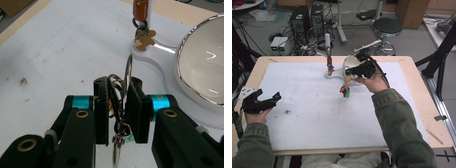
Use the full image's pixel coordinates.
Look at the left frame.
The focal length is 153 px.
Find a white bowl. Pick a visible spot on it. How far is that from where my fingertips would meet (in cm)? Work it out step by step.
Where the fingertips would meet: pixel (112, 92), depth ≈ 11.2 cm
White bowl: pixel (218, 66), depth ≈ 26.0 cm
Forward = object depth − fingertip depth = 26.0 − 11.2 = 14.8 cm
Right of the fingertips ≈ 19.4 cm
Down from the fingertips ≈ -3.7 cm
Distance = √(forward² + right² + down²) = √(14.8² + 19.4² + (-3.7)²) = 24.7 cm
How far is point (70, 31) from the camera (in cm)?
41.5
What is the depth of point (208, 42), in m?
0.240
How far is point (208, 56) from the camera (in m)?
0.257
